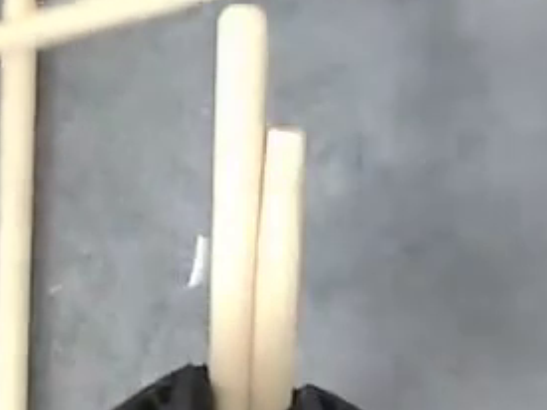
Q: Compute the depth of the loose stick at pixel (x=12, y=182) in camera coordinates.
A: 17.4 centimetres.
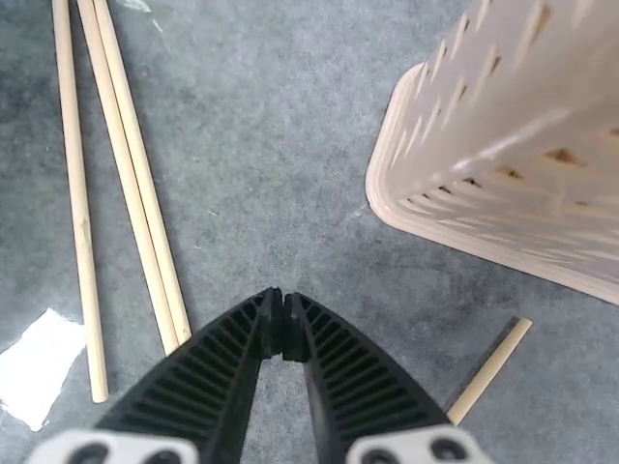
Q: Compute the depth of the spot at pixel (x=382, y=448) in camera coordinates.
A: 7.4 centimetres.
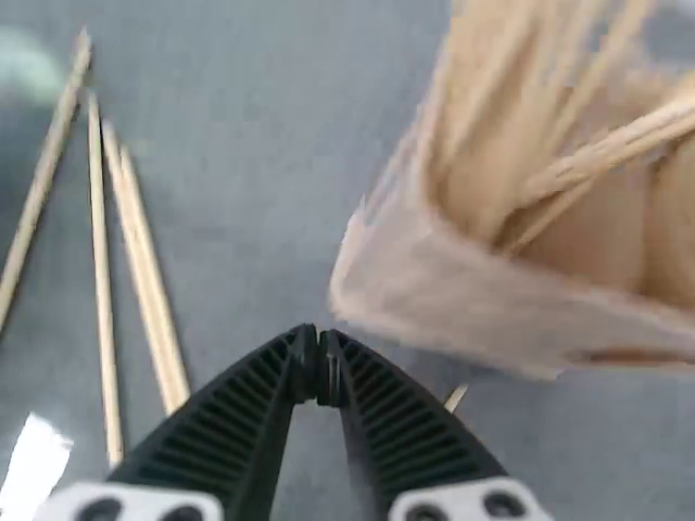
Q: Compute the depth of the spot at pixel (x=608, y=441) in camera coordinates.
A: 27.1 centimetres.
